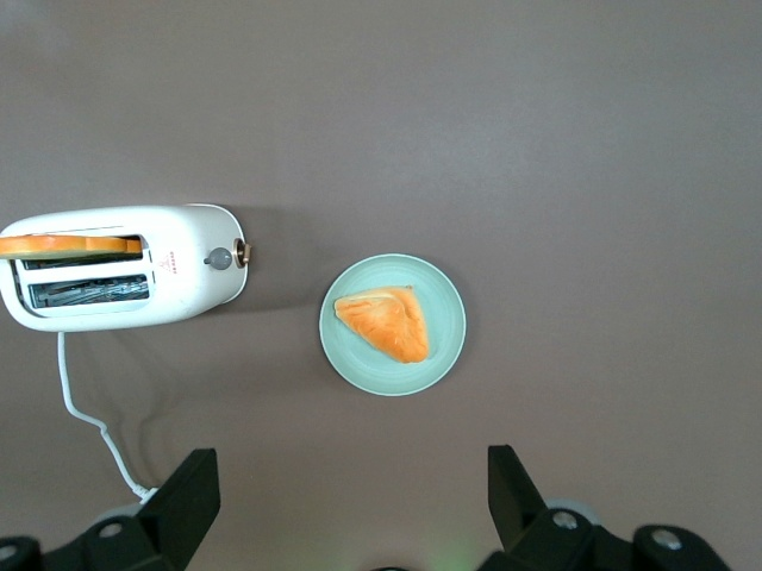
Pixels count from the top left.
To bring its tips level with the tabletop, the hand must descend 0.490 metres.
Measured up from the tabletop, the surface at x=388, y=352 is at 0.033 metres.
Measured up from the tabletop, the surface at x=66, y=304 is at 0.150 metres.
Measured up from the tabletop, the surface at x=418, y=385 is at 0.017 metres.
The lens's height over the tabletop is 0.636 metres.
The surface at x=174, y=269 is 0.164 metres above the tabletop.
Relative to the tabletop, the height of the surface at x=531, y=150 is 0.000 metres.
